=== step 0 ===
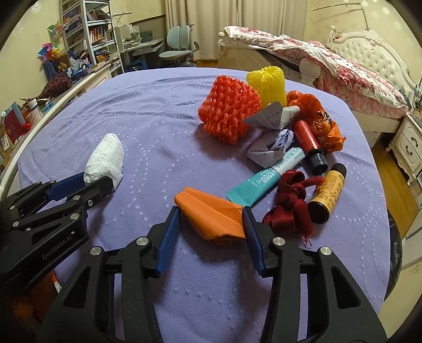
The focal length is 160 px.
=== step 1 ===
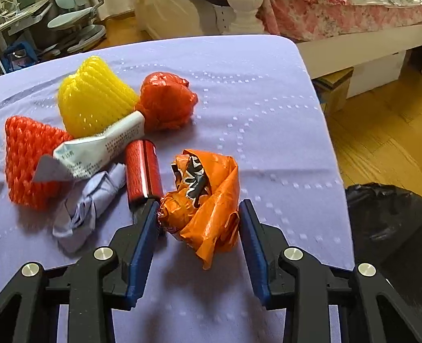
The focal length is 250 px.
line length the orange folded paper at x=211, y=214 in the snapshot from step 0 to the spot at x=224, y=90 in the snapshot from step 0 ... 12.4 centimetres.
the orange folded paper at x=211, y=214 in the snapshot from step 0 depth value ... 10.6 centimetres.
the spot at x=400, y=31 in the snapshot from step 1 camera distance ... 85.2 centimetres.
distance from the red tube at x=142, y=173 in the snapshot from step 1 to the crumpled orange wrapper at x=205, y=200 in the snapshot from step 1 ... 6.0 centimetres.
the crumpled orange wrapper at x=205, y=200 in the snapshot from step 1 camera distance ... 11.4 centimetres.
